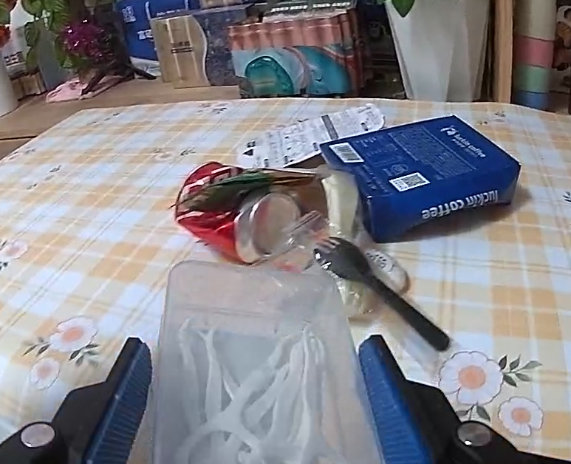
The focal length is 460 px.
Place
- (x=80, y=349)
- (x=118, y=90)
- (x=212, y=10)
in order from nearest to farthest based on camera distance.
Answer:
(x=80, y=349) → (x=212, y=10) → (x=118, y=90)

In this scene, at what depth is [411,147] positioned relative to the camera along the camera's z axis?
1.317 ft

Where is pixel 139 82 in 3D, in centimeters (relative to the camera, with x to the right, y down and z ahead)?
(-37.2, -38.8, 109.1)

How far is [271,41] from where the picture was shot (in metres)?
0.679

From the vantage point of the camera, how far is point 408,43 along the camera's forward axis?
63.0 cm

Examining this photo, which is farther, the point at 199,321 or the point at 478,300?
the point at 478,300

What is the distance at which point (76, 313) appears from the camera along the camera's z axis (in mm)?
321

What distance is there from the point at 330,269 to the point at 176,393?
195mm

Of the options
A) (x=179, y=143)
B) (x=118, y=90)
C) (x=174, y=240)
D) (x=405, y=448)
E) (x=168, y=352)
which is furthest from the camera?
(x=118, y=90)

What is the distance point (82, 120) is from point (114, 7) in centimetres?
45.0

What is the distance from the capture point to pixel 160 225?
16.37 inches

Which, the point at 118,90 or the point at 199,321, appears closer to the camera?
the point at 199,321

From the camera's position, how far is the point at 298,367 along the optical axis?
4.28 inches

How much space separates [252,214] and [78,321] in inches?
6.05

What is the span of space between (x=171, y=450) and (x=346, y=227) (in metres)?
0.245

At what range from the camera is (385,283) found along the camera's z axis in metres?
0.280

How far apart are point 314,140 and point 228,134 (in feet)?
0.484

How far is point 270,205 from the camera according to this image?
0.328m

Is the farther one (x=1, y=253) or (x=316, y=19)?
(x=316, y=19)

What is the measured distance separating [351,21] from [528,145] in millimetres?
350

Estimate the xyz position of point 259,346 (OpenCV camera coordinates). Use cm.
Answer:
(-0.6, 2.9, 11.2)

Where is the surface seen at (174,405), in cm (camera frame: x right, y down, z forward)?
(-2.4, 3.9, 9.5)

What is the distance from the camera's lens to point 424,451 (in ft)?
0.234
